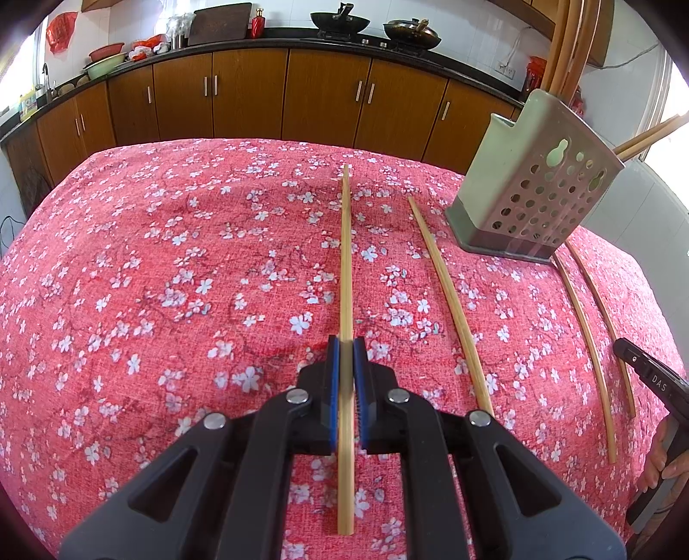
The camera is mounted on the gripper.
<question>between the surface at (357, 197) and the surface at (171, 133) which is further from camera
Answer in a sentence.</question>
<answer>The surface at (171, 133) is deeper.</answer>
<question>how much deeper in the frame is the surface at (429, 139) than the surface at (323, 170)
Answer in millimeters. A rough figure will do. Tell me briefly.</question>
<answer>966 millimetres behind.</answer>
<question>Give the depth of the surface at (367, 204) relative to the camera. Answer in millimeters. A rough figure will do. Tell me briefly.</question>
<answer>Around 213 millimetres.</answer>
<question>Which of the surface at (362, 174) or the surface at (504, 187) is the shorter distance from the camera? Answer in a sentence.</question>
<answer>The surface at (504, 187) sits closer.</answer>
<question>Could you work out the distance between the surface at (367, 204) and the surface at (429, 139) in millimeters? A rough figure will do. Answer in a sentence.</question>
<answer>I get 1279 millimetres.</answer>
